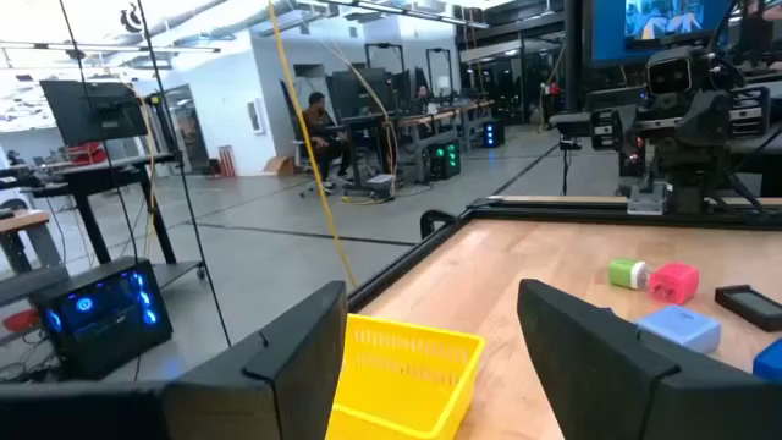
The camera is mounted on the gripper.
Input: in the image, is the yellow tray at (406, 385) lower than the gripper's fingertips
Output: yes
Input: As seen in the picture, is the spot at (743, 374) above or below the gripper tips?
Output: below
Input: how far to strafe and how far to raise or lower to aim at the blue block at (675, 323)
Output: right: 24.5 cm, down: 15.1 cm
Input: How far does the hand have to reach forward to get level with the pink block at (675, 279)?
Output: 28.1 cm
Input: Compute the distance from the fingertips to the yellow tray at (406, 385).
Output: 29.0 cm
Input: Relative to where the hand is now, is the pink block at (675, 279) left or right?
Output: right
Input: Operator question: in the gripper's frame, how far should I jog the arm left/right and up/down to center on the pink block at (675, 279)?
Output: right: 29.1 cm, down: 14.4 cm
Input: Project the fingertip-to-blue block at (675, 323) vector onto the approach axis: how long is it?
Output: 20.9 cm
